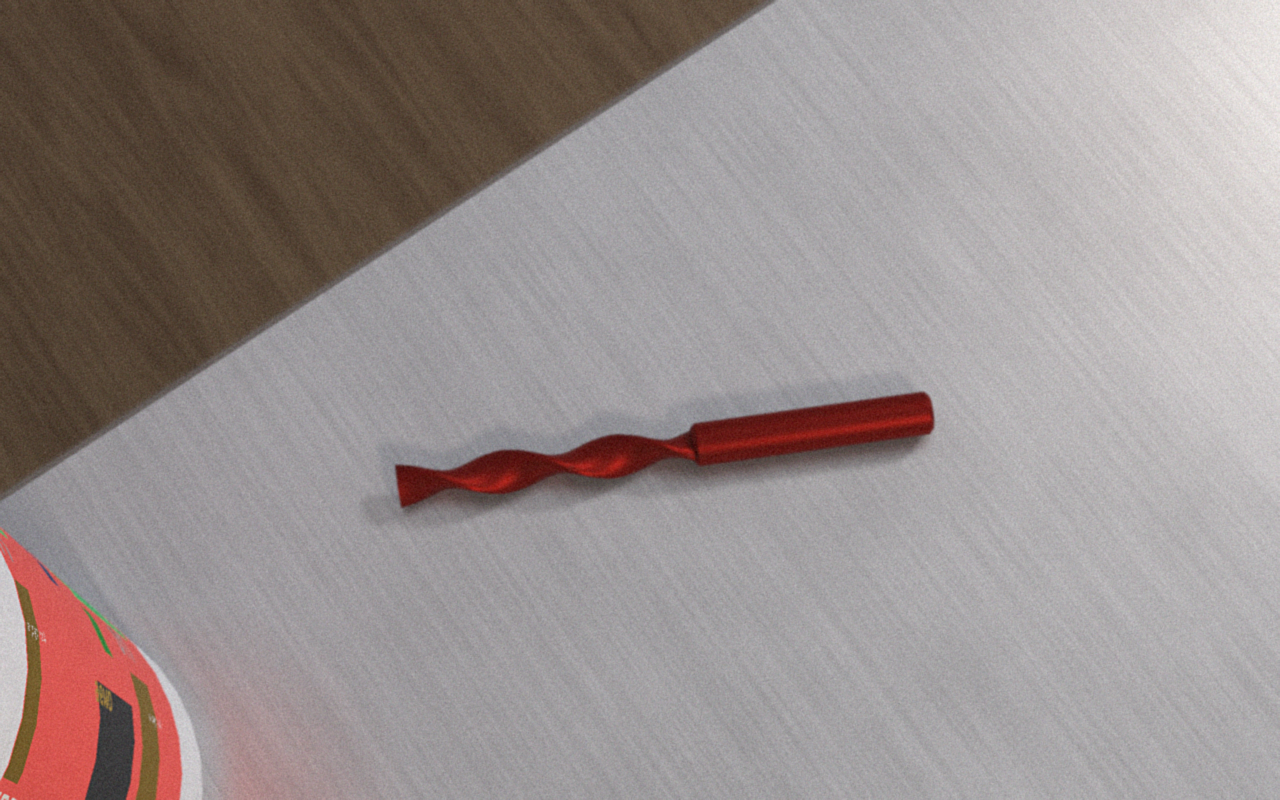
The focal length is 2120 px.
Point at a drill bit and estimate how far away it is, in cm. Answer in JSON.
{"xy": [687, 446], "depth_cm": 34.0}
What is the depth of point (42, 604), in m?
0.25
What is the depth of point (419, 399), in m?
0.35
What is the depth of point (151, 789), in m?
0.30
